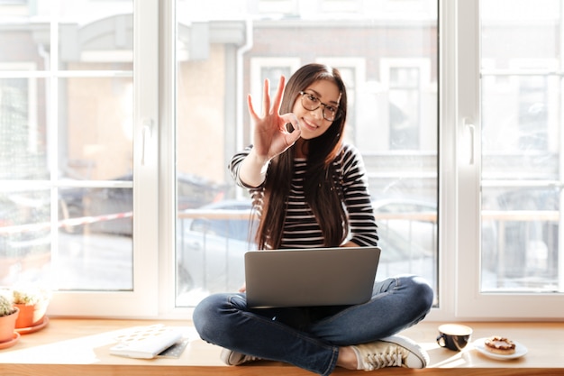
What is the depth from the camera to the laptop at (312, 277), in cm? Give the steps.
Opposite edges: (244, 279), (376, 274)
True size across the view ≈ 37.9 cm
Apparent size = √((376 − 244)² + (279 − 274)²) = 132 px
Focal length ≈ 580 px
Depth = focal length × true size ÷ apparent size = 580 × 37.9 ÷ 132 = 166.5 cm
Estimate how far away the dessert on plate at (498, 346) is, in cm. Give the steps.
Opposite edges: (484, 342), (515, 348)
True size across the view ≈ 9.8 cm
Apparent size = √((515 − 484)² + (348 − 342)²) = 32 px
Depth = focal length × true size ÷ apparent size = 580 × 9.8 ÷ 32 = 177.6 cm
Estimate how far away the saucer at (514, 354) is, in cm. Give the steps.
Opposite edges: (472, 345), (527, 352)
True size across the view ≈ 17.1 cm
Apparent size = √((527 − 472)² + (352 − 345)²) = 55 px
Depth = focal length × true size ÷ apparent size = 580 × 17.1 ÷ 55 = 180.3 cm
